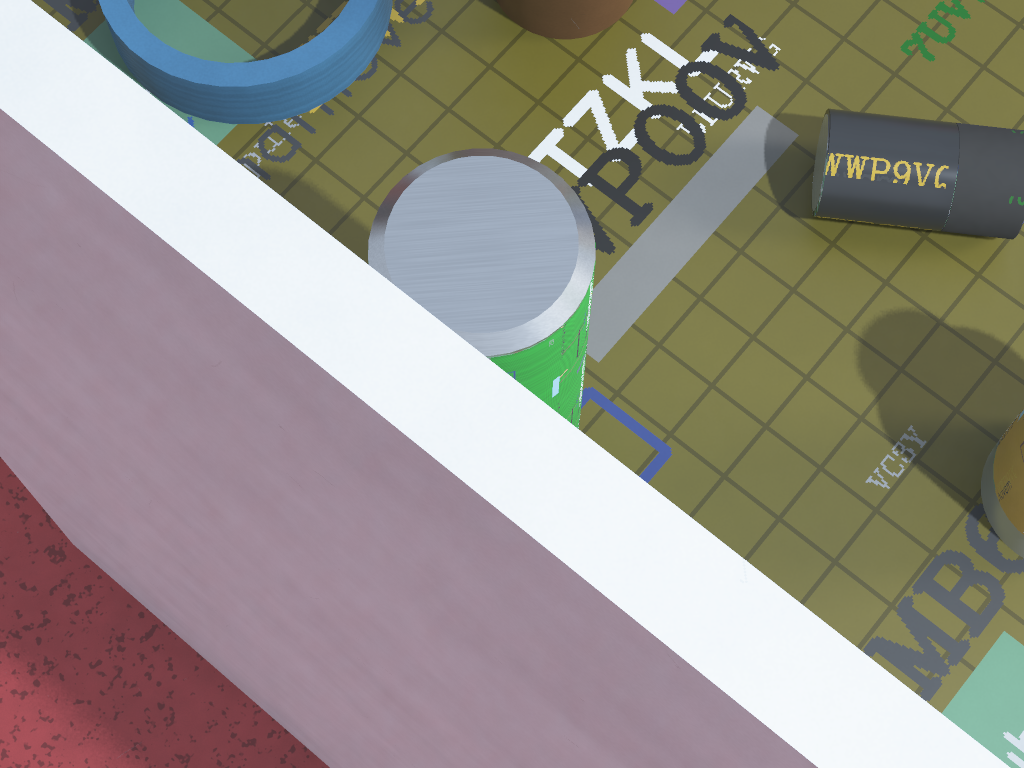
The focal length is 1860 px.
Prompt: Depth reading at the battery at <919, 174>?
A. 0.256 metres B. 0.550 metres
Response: B

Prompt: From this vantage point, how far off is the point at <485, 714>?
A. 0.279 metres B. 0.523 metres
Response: B

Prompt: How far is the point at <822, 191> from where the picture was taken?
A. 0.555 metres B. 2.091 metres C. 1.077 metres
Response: A

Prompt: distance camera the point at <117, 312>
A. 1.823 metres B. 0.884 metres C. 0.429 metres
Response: C

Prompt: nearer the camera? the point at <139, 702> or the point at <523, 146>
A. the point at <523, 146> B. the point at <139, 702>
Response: A

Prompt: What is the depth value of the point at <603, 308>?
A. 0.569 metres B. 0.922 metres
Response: A

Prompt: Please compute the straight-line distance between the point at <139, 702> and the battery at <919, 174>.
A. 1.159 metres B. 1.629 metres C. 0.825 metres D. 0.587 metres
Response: C

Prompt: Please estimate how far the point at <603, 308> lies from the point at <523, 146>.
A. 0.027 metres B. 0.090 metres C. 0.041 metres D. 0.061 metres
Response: D

